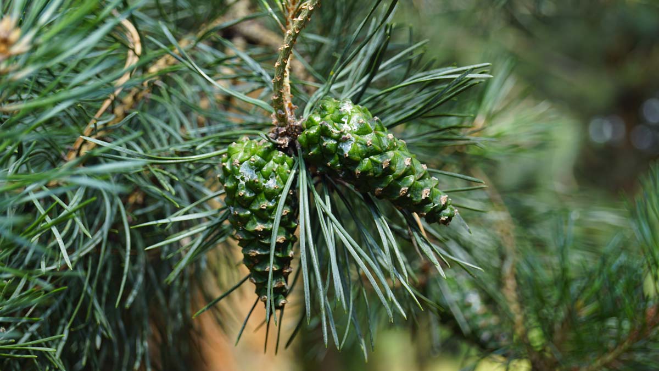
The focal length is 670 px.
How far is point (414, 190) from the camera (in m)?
0.18
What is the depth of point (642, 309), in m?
0.24
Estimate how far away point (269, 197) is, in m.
0.18
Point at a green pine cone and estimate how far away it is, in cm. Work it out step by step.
Location: (258, 212)
Edge pixels: (249, 139), (277, 308)
Span in the image = √((277 − 249)² + (308 − 139)²) = 171 px
True span ≈ 4.7 cm
Distance from the camera = focal length × true span ÷ span in the image = 670 × 4.7 ÷ 171 = 18.4 cm
